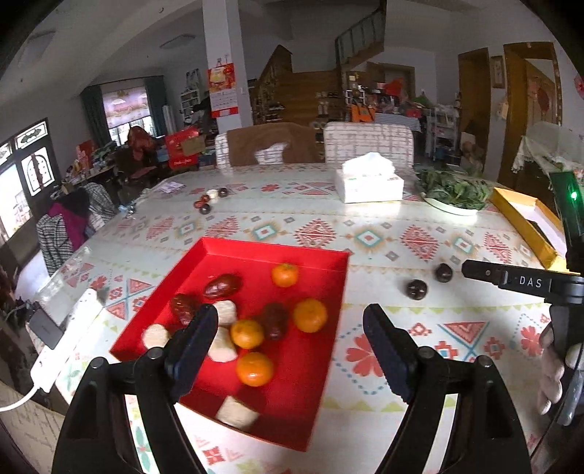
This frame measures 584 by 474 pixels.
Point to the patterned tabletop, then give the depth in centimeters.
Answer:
[365, 237], 36.3 centimeters

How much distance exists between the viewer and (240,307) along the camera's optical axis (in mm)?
266

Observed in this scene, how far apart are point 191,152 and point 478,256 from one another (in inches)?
111.55

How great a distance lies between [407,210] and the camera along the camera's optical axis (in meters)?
0.42

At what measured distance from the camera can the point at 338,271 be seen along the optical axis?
299 mm

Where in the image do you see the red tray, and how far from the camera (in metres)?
[256,252], 0.324 metres

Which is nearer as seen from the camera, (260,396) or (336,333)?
(260,396)

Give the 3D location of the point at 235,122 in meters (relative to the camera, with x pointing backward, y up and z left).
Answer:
(-2.280, 1.438, 0.653)

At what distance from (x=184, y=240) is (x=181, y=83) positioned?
7014mm

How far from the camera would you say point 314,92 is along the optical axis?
10.404ft

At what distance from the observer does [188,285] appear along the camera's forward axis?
11.90 inches

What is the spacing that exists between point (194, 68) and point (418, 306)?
7.10 meters

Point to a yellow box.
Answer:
(526,222)

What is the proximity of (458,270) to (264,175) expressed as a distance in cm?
57.9

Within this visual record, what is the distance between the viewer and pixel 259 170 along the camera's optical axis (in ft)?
2.35

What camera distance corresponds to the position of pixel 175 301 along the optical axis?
9.55 inches

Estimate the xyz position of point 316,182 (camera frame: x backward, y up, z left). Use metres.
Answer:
(-0.578, 0.168, -0.067)

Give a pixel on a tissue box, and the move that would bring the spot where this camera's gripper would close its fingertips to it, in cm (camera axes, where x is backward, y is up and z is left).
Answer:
(369, 182), offset (-30.1, 16.5, -16.1)

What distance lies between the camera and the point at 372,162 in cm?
45.2

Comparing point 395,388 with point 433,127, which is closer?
point 395,388

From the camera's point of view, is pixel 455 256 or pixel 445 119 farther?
pixel 445 119
